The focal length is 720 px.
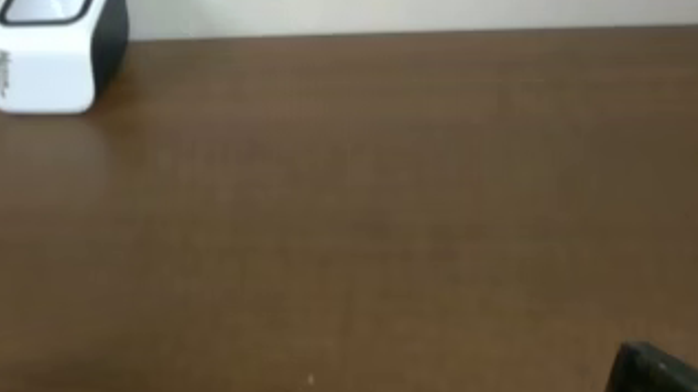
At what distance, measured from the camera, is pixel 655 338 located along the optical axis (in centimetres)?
33.7

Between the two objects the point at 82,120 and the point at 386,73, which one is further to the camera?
the point at 386,73

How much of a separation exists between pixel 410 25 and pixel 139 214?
31.1 cm

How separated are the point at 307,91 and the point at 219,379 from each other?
272 mm

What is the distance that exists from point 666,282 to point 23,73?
1.418 feet

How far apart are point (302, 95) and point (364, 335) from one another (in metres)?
0.242

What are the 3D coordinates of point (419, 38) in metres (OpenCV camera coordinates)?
(0.059, -0.135, 0.610)

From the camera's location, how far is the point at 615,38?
0.594m

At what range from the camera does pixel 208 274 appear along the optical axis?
373 mm

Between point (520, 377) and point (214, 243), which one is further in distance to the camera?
point (214, 243)

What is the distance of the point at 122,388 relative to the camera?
313 millimetres

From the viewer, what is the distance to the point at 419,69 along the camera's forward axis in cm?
56.2

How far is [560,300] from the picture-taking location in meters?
0.356

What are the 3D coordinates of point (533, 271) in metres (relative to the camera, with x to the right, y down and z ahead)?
(0.089, 0.036, 0.372)

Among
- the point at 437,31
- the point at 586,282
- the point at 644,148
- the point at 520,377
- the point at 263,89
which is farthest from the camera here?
the point at 437,31

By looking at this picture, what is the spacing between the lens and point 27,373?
1.049ft

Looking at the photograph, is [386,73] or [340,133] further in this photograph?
[386,73]

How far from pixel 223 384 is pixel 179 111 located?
10.20 inches

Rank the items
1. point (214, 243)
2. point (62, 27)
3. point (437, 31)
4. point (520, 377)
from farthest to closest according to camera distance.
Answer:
1. point (437, 31)
2. point (62, 27)
3. point (214, 243)
4. point (520, 377)

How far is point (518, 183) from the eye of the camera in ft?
1.423

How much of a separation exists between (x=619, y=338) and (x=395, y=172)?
15.9 centimetres

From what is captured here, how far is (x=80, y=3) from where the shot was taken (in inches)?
20.25

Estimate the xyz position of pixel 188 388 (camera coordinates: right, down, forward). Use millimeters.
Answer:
(-70, 83, 314)
